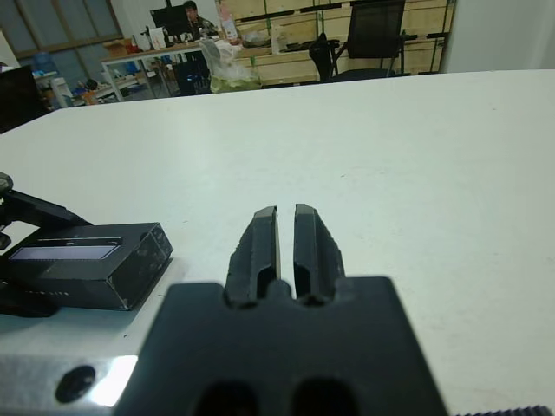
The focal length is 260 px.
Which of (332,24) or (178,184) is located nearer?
(178,184)

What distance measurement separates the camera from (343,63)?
2.226 meters

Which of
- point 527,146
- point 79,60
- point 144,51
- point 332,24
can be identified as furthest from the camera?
point 79,60

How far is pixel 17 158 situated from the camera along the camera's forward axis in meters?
0.446

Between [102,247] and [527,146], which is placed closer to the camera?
[102,247]

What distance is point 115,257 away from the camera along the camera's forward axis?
6.05 inches

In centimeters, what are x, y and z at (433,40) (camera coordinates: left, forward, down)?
(-116.9, 202.7, -145.7)

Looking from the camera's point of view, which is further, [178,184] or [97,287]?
[178,184]

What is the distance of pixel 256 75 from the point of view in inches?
92.44

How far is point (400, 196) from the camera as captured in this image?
21.3 cm

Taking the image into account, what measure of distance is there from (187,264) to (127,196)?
150 millimetres

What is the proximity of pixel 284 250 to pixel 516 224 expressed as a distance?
0.158 meters

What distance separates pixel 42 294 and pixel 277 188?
18.9cm

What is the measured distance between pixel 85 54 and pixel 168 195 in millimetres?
4955

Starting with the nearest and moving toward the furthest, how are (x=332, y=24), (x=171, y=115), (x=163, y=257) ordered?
(x=163, y=257)
(x=171, y=115)
(x=332, y=24)

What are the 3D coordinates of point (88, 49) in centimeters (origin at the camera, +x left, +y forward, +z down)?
(287.7, 365.0, -251.6)

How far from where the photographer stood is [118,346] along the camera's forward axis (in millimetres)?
140

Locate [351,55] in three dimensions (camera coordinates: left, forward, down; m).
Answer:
(-0.517, 2.044, -1.335)

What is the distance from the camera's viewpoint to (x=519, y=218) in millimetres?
175

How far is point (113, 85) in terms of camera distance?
319.2cm

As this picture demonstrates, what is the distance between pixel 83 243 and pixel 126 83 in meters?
4.425

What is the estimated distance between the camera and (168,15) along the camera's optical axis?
10.157ft

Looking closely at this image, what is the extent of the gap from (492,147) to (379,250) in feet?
0.639
